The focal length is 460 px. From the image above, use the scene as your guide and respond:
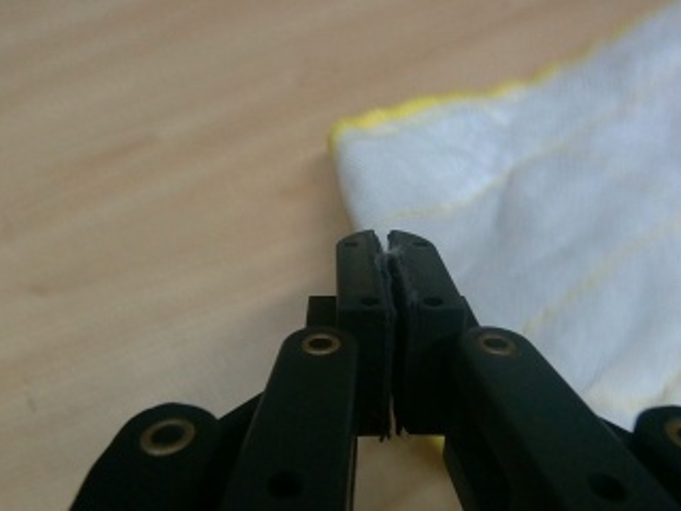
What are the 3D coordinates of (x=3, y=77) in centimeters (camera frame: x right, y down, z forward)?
(-16.3, -8.6, 22.1)

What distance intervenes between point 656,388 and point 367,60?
0.542ft

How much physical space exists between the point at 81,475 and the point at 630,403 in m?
0.15

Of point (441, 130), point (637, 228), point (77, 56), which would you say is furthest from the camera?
point (77, 56)

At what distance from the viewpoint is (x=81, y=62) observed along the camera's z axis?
0.729ft

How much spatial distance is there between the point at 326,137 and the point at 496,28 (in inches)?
3.94

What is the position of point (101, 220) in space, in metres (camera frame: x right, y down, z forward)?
(-0.089, -0.013, 0.171)

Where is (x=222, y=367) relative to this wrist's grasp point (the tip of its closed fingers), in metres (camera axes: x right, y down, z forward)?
(-0.045, 0.026, 0.025)

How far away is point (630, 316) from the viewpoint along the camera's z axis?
0.14 meters

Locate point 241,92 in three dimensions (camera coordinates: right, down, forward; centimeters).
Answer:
(-4.3, -7.1, 20.2)

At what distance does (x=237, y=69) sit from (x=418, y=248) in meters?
0.15

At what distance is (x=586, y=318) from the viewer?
0.14 m

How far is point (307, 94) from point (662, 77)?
0.15m

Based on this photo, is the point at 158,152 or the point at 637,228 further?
the point at 158,152

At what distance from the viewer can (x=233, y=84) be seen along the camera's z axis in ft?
0.67

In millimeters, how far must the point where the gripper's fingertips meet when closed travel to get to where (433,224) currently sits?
47

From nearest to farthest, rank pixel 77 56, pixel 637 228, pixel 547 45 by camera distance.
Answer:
pixel 637 228 → pixel 547 45 → pixel 77 56

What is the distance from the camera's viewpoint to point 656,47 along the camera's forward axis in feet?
0.64

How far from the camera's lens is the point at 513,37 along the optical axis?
207 millimetres

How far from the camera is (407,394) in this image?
3.15 inches

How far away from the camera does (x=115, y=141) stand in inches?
7.56

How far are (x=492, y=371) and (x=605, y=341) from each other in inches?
3.48

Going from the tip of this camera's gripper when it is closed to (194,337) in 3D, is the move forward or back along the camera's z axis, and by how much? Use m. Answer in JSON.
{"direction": "forward", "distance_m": 0.030}

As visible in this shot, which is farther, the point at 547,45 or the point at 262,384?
the point at 547,45

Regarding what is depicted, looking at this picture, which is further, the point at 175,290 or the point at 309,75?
the point at 309,75

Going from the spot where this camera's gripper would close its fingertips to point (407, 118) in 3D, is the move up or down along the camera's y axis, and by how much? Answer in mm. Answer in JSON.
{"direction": "up", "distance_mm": 60}

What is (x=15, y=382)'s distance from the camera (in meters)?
0.14
